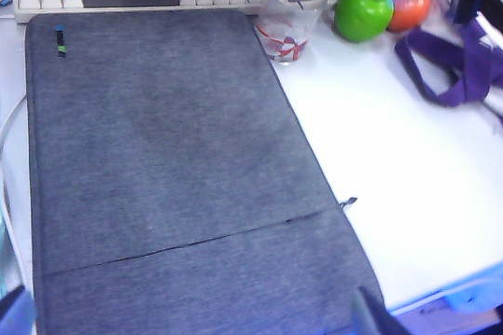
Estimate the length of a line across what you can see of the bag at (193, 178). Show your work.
Physical size ≈ 27.8 cm
Endpoints: (31, 184), (323, 174)
Size in pixels = √((323 − 31)² + (184 − 174)²) = 292 px
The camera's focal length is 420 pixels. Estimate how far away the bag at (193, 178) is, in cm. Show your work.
Depth = focal length × physical size ÷ size in pixels = 420 × 27.8 ÷ 292 = 40.0 cm
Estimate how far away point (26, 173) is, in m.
0.40
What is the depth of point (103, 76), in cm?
45.9
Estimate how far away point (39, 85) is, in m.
0.44
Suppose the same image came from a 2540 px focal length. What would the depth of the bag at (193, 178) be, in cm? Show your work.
Depth = focal length × physical size ÷ size in pixels = 2540 × 27.8 ÷ 292 = 241.8 cm
